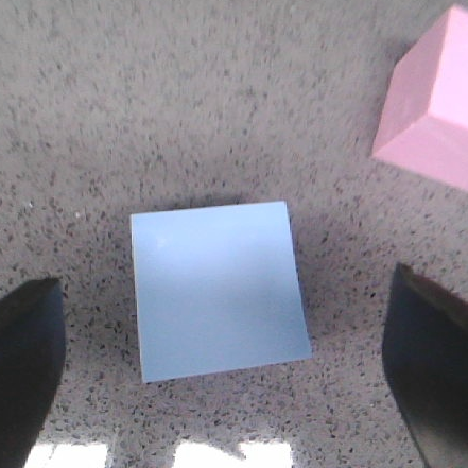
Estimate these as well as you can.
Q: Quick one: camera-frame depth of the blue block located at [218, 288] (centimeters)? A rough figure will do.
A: Somewhere near 19 cm.
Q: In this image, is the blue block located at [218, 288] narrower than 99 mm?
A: Yes
